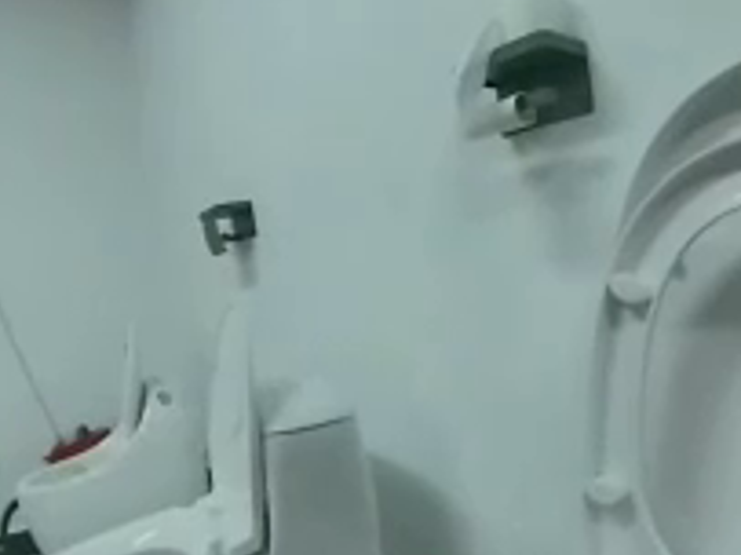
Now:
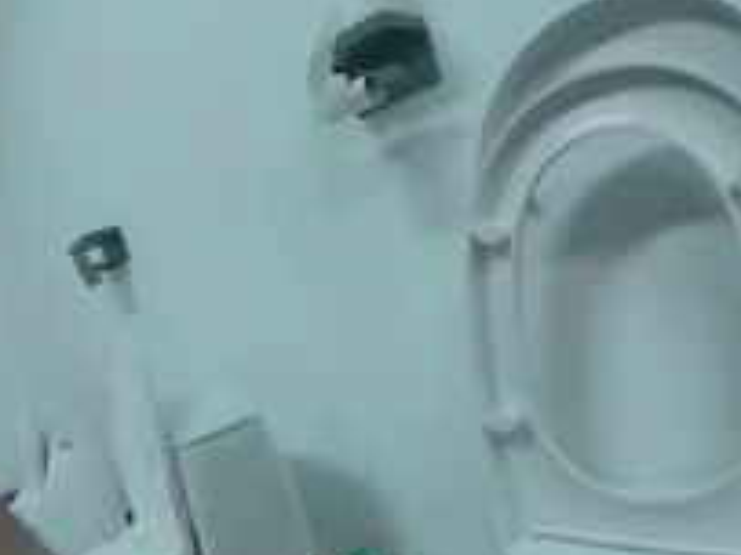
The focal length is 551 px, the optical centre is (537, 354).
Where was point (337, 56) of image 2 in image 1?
[491, 71]
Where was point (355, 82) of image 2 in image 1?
[506, 100]
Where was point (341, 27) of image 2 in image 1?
[498, 41]
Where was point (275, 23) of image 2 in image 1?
[435, 29]
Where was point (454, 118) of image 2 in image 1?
[600, 152]
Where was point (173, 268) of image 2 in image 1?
[300, 253]
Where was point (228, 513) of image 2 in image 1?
[302, 506]
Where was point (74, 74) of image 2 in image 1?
[233, 50]
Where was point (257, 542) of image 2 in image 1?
[325, 540]
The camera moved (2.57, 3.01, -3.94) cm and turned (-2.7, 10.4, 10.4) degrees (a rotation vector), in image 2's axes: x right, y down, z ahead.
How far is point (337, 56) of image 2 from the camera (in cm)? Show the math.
Match in image 1: (491, 71)
Lens distortion: too large to triangulate
Depth by eye ≈ 66.7 cm
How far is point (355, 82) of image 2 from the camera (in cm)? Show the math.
Match in image 1: (506, 100)
Lens distortion: too large to triangulate
Depth by eye ≈ 68.4 cm
